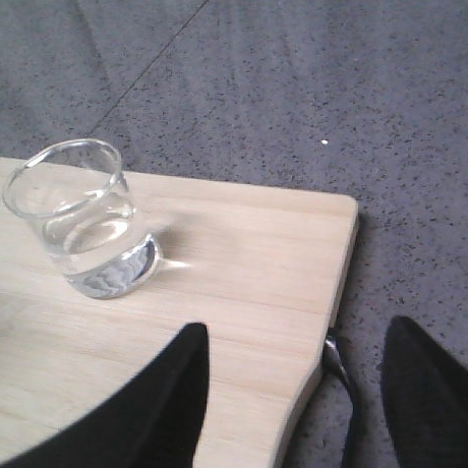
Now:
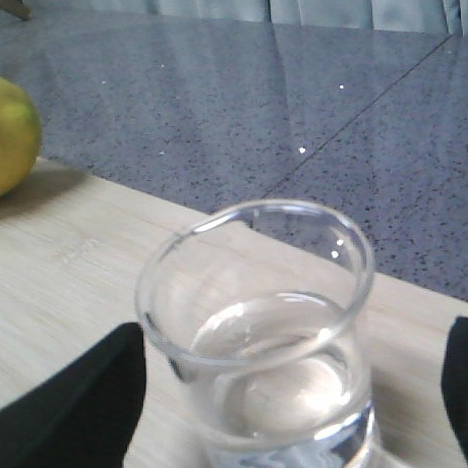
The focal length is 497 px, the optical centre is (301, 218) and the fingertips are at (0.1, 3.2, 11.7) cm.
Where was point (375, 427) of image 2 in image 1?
[160, 250]
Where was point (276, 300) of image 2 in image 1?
[84, 196]
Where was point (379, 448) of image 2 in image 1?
[162, 258]
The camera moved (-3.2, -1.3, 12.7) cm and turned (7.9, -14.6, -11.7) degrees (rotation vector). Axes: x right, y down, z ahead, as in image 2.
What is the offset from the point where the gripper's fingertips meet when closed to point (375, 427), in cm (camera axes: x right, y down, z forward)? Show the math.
Match in image 1: (160, 250)
Lens distortion: small
With the camera's turn undone = (160, 250) rotated by (-7.9, 14.6, 11.7) degrees = (278, 301)
Parallax in y = 301 - 427 = -126 px
Pixels from centre = 301 - 218 = 83 px
Depth = (focal length · move down - pixels from centre · move ahead) / parallax = (497 · (-1.3) - 83 · 12.7) / (-126) = (-646.1 - 1054.1) / (-126) = -1700.2 / (-126) = 13.5 cm
Right of the camera = (x - centre x) · depth / focal length = (375 - 301) · 13.5 / 497 = 2.0 cm
Down from the camera = (y - centre y) · depth / focal length = (427 - 218) · 13.5 / 497 = 5.7 cm
From the fingertips = (right, down, depth) - fingertips = (2.0, 5.7, 13.5) - (0.1, 3.2, 11.7) = (1.9, 2.5, 1.8) cm
Would the fingertips close on that exact spot? no
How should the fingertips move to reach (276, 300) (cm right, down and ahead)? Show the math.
Match in image 1: (84, 196)
Lens distortion: small
With the camera's turn undone = (84, 196) rotated by (-7.9, 14.6, 11.7) degrees = (223, 236)
Parallax in y = 236 - 300 = -64 px
Pixels from centre = 236 - 218 = 18 px
Depth = (focal length · move down - pixels from centre · move ahead) / parallax = (497 · (-1.3) - 18 · 12.7) / (-64) = (-646.1 - 228.6) / (-64) = -874.7 / (-64) = 13.7 cm
Right of the camera = (x - centre x) · depth / focal length = (276 - 301) · 13.7 / 497 = -0.7 cm
Down from the camera = (y - centre y) · depth / focal length = (300 - 218) · 13.7 / 497 = 2.3 cm
From the fingertips = (right, down, depth) - fingertips = (-0.7, 2.3, 13.7) - (0.1, 3.2, 11.7) = (-0.8, -0.9, 2.0) cm
Would the fingertips close on that exact spot? no
